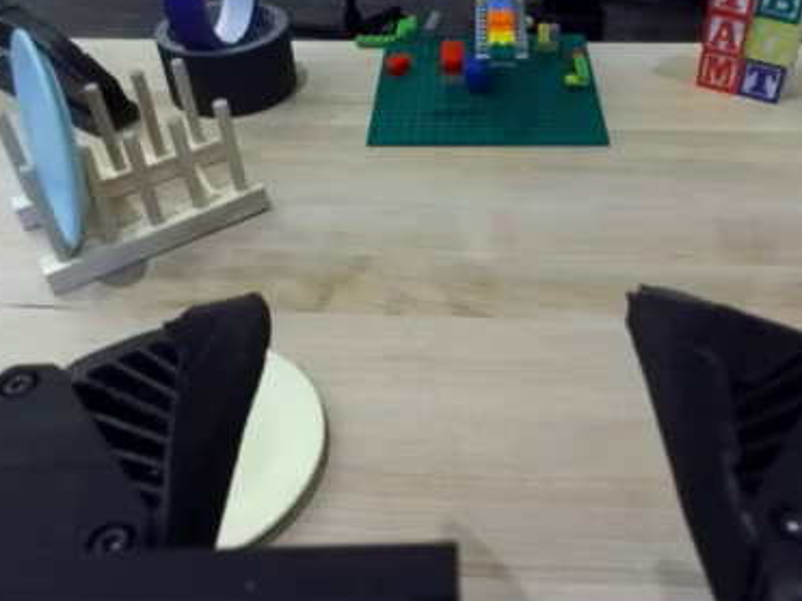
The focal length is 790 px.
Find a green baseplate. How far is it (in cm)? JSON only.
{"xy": [528, 113], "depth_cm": 54.7}
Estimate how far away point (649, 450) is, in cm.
33.9
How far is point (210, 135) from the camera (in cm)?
53.8
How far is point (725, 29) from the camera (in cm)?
54.3
